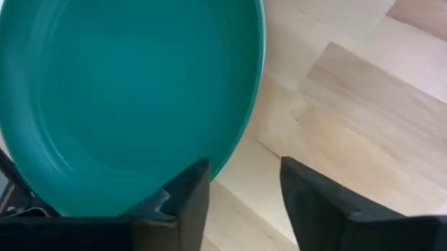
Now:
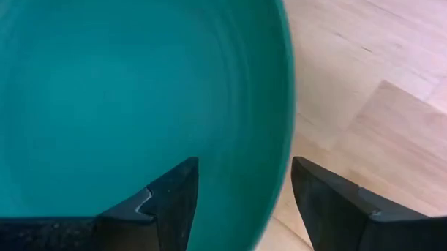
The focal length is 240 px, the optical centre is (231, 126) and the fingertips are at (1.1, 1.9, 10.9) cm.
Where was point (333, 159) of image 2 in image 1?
[296, 98]
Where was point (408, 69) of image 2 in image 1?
[346, 32]
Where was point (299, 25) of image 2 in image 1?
[274, 4]
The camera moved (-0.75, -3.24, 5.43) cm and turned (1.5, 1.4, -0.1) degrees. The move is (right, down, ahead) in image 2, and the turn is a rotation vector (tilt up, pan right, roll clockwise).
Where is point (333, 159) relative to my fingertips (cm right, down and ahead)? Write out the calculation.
Match in image 1: (296, 98)
Lens distortion: small
With the camera's turn undone = (296, 98) rotated by (-1.5, -1.4, 0.1) degrees = (290, 105)
Parallax in y = 105 - 159 = -54 px
Pixels from centre = 105 - 126 = -21 px
Depth = (focal length * move down - pixels from centre * move ahead) / parallax = (240 * (-3.24) - (-21) * 5.43) / (-54) = (-777.6 - (-114.03)) / (-54) = -663.57 / (-54) = 12.3 cm
Right of the camera = (x - centre x) * depth / focal length = (333 - 231) * 12.3 / 240 = 5.2 cm
Down from the camera = (y - centre y) * depth / focal length = (159 - 126) * 12.3 / 240 = 1.7 cm
From the fingertips = (right, down, depth) - fingertips = (5.2, 1.7, 12.3) - (1.1, 1.9, 10.9) = (4.1, -0.2, 1.4) cm
Is that point where the fingertips would close? maybe
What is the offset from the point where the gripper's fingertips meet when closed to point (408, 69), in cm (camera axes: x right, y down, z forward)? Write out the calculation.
Match in image 1: (346, 32)
Lens distortion: small
With the camera's turn undone = (346, 32) rotated by (-1.5, -1.4, 0.1) degrees = (338, 40)
Parallax in x = 338 - 408 = -70 px
Pixels from centre = 338 - 231 = 107 px
Depth = (focal length * move right - pixels from centre * move ahead) / parallax = (240 * (-0.75) - 107 * 5.43) / (-70) = (-180 - 581.01) / (-70) = -761.01 / (-70) = 10.9 cm
Right of the camera ~ 8.2 cm
Down from the camera ~ -2.6 cm
From the fingertips = (right, down, depth) - fingertips = (8.2, -2.6, 10.9) - (1.1, 1.9, 10.9) = (7.1, -4.5, 0.0) cm
Is that point where the fingertips would close? no
